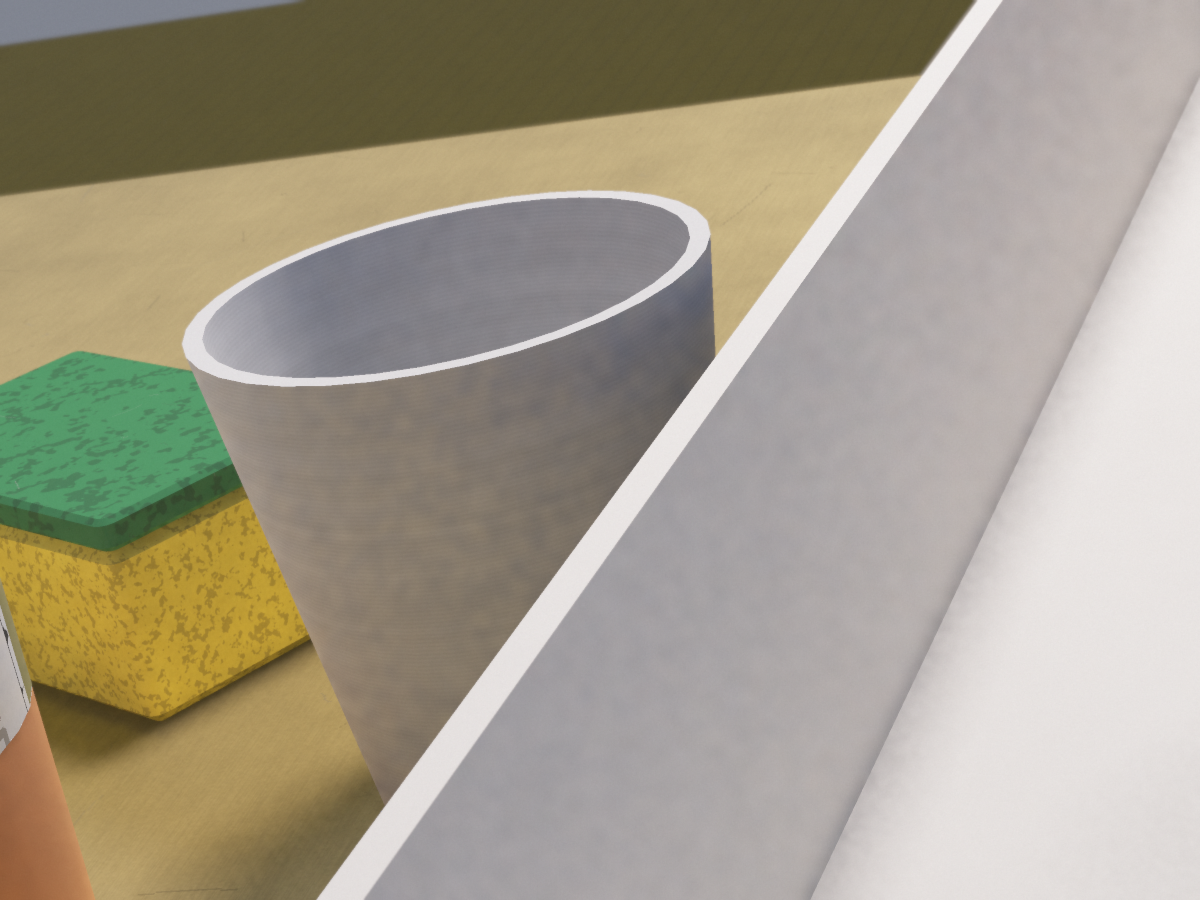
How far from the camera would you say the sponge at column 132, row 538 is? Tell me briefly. The depth is 51.9 cm.
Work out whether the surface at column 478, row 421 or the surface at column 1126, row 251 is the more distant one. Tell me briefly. The surface at column 1126, row 251 is the farther one.
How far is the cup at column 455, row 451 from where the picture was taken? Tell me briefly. The cup at column 455, row 451 sits about 42.8 cm away.
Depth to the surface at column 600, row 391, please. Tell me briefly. 43.2 cm or so.
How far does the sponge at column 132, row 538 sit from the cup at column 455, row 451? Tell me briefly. 10.8 cm or so.
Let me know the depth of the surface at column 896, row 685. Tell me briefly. It's roughly 47.0 cm from the lens.
